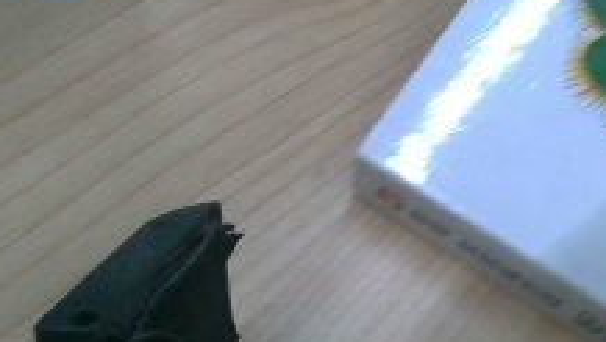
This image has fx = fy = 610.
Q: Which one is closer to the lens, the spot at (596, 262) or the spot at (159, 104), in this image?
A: the spot at (596, 262)
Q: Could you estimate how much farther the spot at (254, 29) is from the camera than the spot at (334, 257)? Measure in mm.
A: 38 millimeters
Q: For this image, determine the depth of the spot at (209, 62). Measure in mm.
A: 159 millimeters
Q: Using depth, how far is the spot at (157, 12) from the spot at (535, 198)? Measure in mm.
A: 111 millimeters
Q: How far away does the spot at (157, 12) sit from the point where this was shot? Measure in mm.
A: 169 millimeters
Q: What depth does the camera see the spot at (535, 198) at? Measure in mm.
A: 115 millimeters
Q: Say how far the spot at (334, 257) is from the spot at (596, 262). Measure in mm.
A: 53 millimeters
